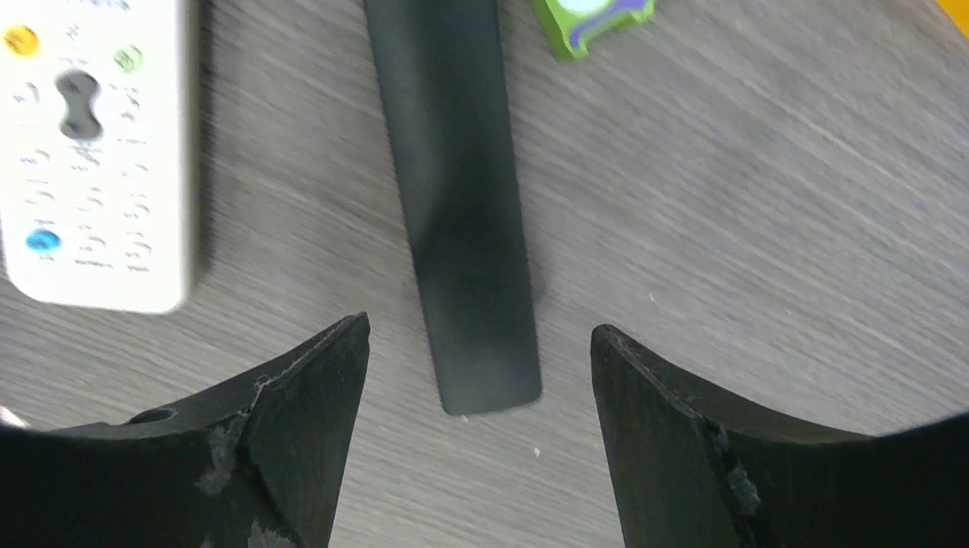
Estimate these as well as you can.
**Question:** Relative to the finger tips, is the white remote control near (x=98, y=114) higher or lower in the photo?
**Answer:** Higher

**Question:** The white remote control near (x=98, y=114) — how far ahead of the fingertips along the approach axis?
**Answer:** 0.035 m

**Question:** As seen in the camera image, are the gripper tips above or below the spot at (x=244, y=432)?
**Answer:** Above

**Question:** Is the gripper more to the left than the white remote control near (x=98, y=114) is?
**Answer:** No

